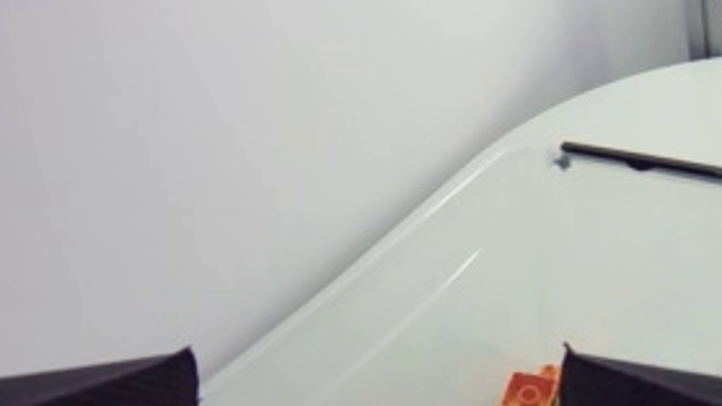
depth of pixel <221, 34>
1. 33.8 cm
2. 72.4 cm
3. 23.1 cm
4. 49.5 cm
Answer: 4
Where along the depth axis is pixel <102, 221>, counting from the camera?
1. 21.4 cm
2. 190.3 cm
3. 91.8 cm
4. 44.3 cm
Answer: 4
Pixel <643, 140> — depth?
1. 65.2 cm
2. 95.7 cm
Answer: 1
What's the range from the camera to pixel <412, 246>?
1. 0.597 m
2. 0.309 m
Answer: 2
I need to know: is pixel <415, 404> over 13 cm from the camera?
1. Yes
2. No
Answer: 1
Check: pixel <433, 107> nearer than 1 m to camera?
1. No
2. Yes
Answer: 2
